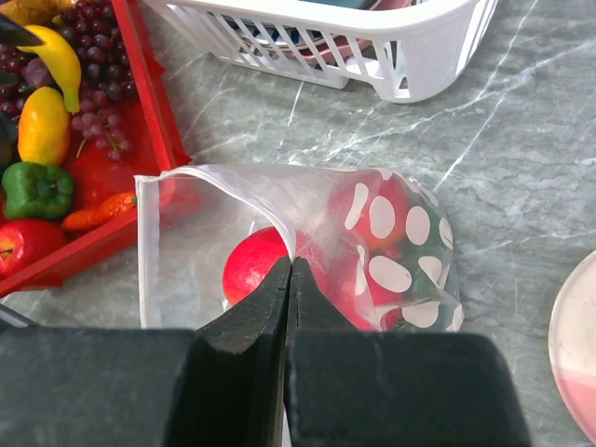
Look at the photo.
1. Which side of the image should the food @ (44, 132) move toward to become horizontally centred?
right
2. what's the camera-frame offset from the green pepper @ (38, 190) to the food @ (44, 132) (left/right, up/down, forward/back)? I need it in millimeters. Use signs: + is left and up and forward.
-1, 73, 8
